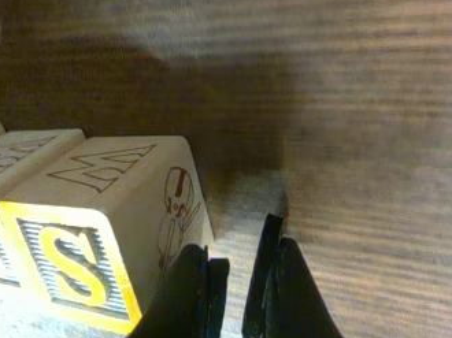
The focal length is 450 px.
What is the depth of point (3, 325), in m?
0.184
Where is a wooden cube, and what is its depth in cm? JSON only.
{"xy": [102, 216], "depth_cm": 7.9}
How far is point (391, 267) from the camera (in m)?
0.094
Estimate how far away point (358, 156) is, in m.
0.087
